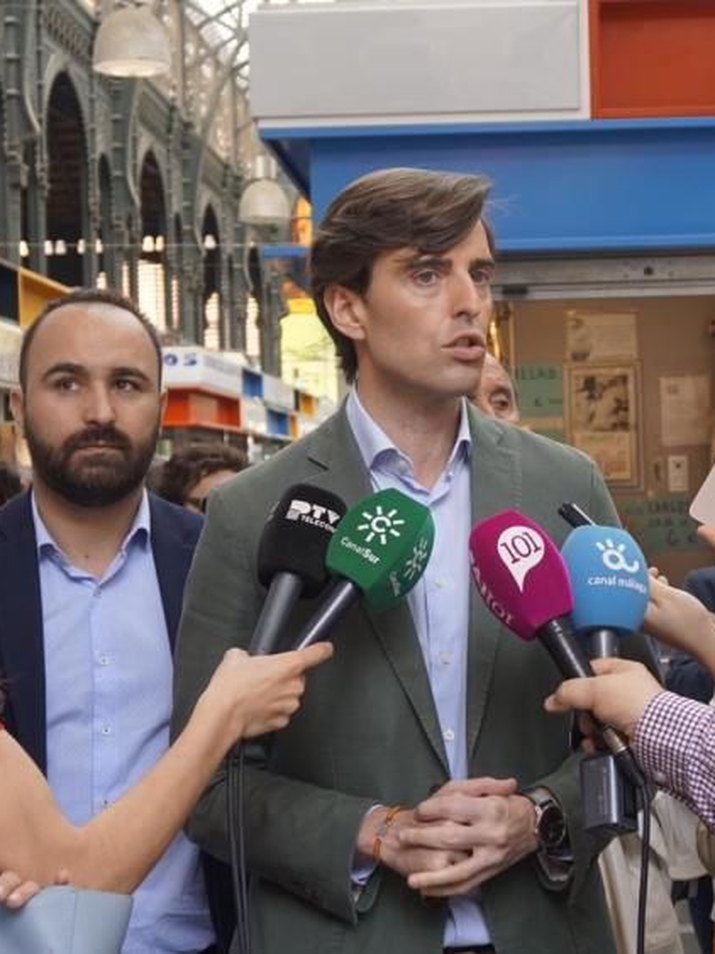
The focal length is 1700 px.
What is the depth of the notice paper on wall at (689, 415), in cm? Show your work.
Edge pixels: (686, 374), (686, 446)
Real size ≈ 29.9 cm
Size in pixels = 446 − 374 = 72 px
Depth = focal length × real size ÷ size in pixels = 1700 × 29.9 ÷ 72 = 706.0 cm
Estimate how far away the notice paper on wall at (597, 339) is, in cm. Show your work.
Edge pixels: (565, 336), (637, 336)
Real size ≈ 29.3 cm
Size in pixels = 637 − 565 = 72 px
Depth = focal length × real size ÷ size in pixels = 1700 × 29.3 ÷ 72 = 691.8 cm
